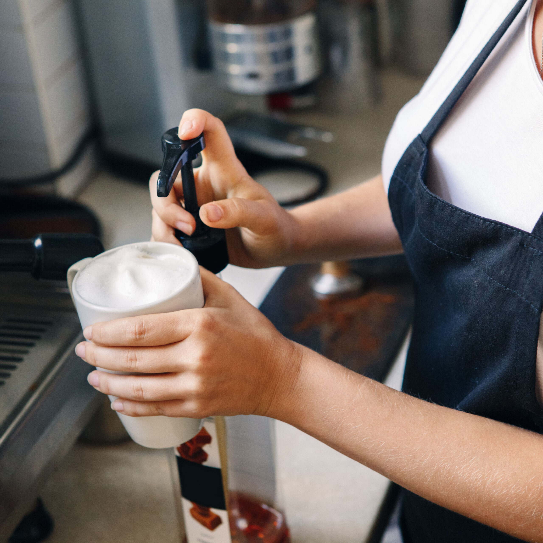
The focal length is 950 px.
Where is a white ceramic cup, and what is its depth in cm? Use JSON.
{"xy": [175, 302], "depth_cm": 63.2}
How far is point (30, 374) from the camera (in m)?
0.803
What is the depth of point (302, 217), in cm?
88.9
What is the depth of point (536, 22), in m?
0.732
